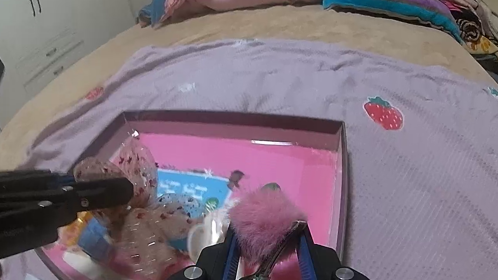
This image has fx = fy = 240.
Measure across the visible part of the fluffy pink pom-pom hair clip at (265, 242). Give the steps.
Real span ≈ 3.5 cm
Edge pixels: (229, 214), (286, 258)
Span in the image = √((286 - 229)² + (258 - 214)²) = 72 px
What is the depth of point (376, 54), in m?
0.442
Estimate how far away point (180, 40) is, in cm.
69.2
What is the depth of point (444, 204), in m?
0.180
